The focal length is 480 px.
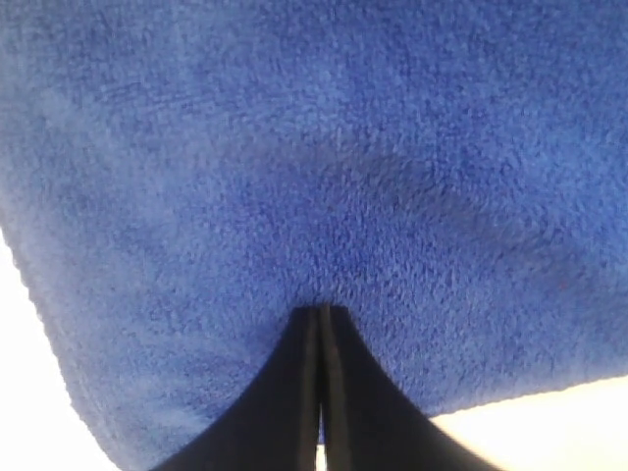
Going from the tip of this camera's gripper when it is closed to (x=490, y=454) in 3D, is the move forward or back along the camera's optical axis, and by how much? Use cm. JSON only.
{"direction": "forward", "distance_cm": 2.8}

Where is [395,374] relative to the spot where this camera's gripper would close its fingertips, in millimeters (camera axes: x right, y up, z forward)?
(20, -10, 7)

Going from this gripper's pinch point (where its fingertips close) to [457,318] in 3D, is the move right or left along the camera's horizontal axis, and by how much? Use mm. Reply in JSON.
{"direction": "right", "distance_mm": 35}

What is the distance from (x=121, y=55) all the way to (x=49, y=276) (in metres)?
0.05

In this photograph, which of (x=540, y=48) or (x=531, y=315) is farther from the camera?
(x=531, y=315)

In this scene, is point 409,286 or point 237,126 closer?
point 237,126

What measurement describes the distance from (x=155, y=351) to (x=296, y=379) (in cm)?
4.7

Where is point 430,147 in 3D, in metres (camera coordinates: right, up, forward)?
(0.025, 0.014, 0.102)

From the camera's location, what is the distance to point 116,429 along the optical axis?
0.402ft

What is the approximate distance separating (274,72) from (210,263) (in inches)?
1.73

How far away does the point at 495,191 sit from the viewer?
107mm

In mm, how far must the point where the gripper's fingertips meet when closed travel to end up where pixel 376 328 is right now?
15

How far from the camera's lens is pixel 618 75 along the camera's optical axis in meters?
0.10

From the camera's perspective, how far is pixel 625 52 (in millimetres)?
100

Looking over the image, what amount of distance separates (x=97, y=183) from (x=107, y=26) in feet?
0.10

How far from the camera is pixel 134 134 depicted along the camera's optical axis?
0.10 m

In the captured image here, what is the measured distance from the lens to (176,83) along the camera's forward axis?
9.2 centimetres

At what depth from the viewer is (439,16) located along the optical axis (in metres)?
0.09

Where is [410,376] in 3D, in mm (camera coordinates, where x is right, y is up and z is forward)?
(26, -43, 128)

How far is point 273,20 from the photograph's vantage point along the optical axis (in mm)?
89

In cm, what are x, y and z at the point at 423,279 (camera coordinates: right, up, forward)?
(2.7, -1.6, 11.6)

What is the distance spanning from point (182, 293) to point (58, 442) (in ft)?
0.18

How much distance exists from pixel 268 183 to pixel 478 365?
0.250ft

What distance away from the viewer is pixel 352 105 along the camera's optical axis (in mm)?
96
